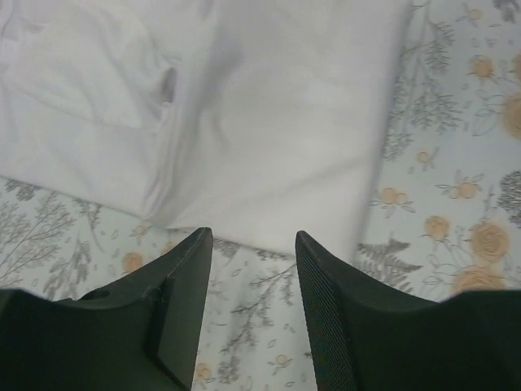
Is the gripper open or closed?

It is open.

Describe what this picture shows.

A plain whitish cloth lies partly folded on a pale fabric with a floral pattern, with the black fingers of a gripper at the bottom edge.

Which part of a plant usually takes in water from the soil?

The roots.

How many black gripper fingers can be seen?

There are two black gripper fingers.

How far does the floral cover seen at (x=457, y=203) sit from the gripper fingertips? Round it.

Estimated at 19 centimeters.

